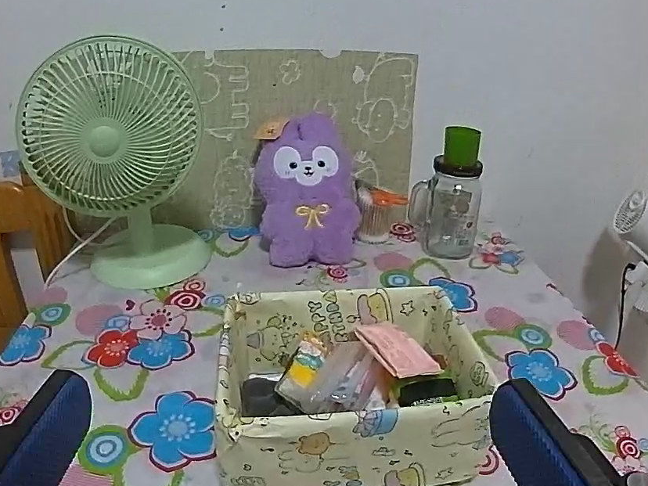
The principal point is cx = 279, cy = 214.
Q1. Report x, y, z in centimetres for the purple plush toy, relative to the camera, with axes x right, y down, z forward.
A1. (3.2, -2.5, 64.4)

